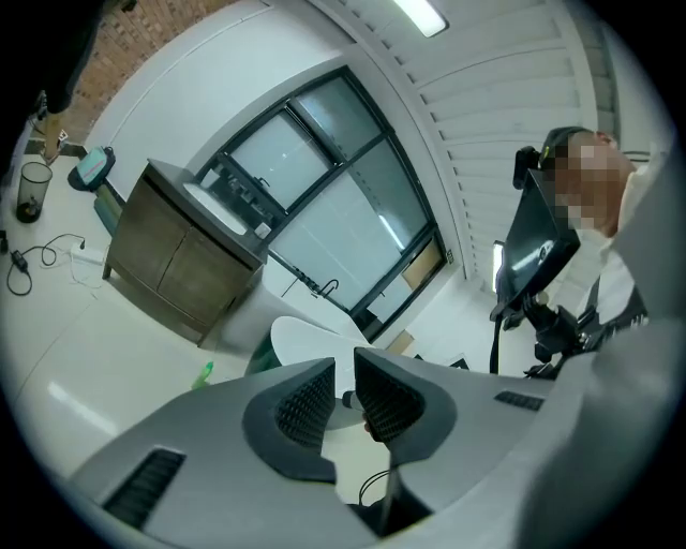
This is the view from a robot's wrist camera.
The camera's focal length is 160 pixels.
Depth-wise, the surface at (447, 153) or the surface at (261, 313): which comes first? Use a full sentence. From the camera's viewpoint, the closer of the surface at (447, 153) and the surface at (261, 313) is the surface at (261, 313).
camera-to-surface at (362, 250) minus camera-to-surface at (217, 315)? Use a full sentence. With the surface at (217, 315) set to zero depth, the surface at (362, 250) sits at 1.37 metres.
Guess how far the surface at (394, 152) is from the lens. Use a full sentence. The distance from the camera to the surface at (394, 152) comes out to 1.76 metres.
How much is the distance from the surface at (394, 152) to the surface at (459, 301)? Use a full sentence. A string stretched from the surface at (394, 152) to the surface at (459, 301) would measure 2.96 metres.
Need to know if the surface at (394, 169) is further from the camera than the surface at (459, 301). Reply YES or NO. NO.
